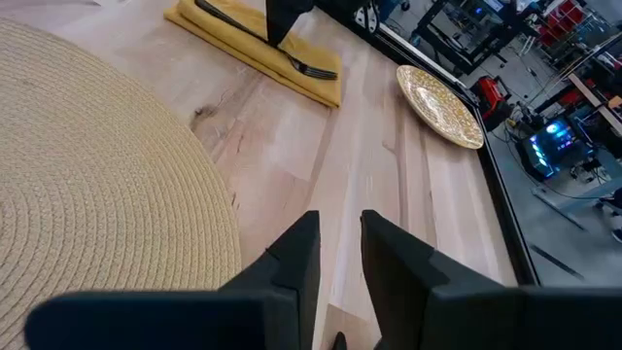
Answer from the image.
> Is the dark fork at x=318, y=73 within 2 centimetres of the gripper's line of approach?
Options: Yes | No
No
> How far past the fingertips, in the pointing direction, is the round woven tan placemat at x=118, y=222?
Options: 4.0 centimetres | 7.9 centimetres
7.9 centimetres
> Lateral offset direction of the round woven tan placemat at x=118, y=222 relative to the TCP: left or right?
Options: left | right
left
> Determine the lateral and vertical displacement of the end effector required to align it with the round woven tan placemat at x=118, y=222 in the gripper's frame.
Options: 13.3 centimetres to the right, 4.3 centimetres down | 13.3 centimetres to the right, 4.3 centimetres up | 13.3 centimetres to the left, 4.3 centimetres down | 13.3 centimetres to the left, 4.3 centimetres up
13.3 centimetres to the left, 4.3 centimetres down
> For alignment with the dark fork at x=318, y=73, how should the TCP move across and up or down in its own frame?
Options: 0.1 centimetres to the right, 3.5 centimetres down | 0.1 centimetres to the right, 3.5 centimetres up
0.1 centimetres to the right, 3.5 centimetres up
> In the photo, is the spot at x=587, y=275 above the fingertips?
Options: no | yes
no
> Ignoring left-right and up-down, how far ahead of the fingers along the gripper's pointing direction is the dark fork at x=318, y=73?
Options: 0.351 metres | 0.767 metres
0.351 metres
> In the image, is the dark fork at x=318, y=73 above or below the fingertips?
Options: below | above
above
